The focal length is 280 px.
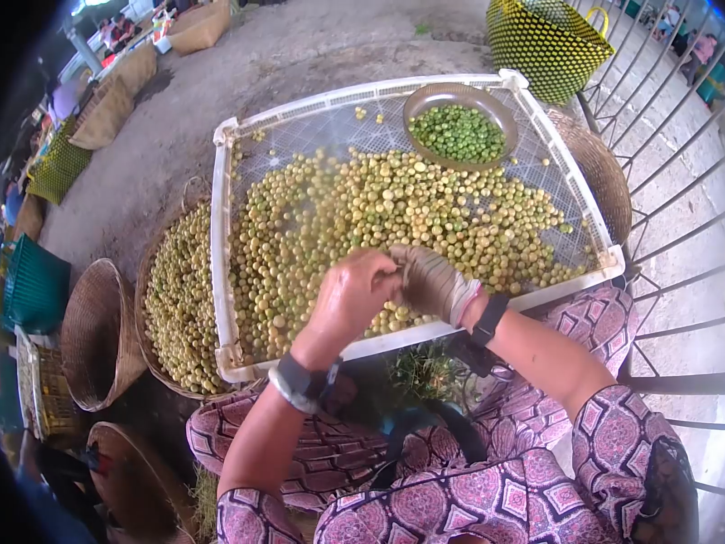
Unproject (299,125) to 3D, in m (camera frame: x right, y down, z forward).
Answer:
(-0.160, -0.356, 0.599)

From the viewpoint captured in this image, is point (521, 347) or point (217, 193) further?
point (217, 193)

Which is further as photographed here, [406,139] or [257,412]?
[406,139]

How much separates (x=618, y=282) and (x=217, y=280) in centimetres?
91.2

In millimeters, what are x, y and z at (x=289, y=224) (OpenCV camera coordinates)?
(-144, -95, 532)

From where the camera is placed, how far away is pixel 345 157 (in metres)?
0.546

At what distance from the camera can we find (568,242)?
46.2 centimetres

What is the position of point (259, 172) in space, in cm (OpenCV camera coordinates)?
(-23.7, -22.4, 57.0)

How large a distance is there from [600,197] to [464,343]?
890 mm

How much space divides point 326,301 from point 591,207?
1.898 feet

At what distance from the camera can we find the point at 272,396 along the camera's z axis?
26.1cm

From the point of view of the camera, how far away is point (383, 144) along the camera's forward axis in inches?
21.95

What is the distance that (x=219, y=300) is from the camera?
18.25 inches

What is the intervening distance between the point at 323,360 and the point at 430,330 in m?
0.201

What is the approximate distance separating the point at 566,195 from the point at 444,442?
1.866 feet

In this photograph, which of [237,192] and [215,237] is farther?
[237,192]

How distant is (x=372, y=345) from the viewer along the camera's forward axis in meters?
0.411

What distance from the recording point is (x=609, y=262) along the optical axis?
1.351 ft

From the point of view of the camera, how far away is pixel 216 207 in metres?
0.513

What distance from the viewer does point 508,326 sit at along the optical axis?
0.292 metres

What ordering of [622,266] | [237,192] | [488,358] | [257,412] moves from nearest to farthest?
[257,412]
[488,358]
[622,266]
[237,192]

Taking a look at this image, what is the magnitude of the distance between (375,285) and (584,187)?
1.753 ft

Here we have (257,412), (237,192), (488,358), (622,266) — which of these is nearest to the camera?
(257,412)
